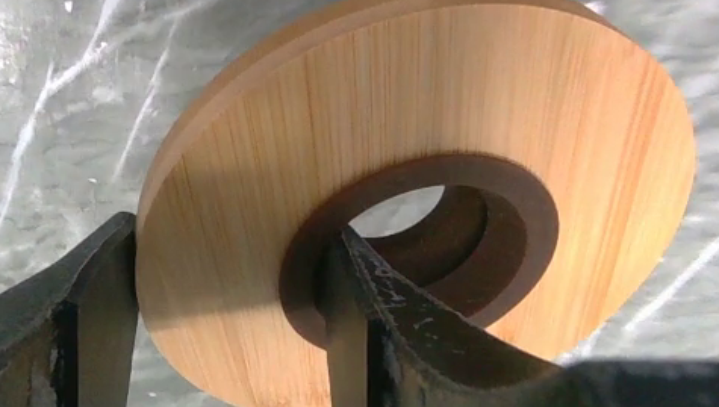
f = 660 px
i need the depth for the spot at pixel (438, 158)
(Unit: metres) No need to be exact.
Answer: Roughly 0.12 m
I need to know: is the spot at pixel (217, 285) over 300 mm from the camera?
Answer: No
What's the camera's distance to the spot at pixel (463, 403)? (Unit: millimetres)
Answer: Roughly 53 mm
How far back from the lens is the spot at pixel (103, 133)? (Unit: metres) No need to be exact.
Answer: Roughly 0.19 m
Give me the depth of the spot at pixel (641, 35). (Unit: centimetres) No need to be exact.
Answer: Roughly 24 cm
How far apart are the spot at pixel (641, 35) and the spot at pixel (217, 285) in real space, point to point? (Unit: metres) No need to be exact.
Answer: Roughly 0.18 m
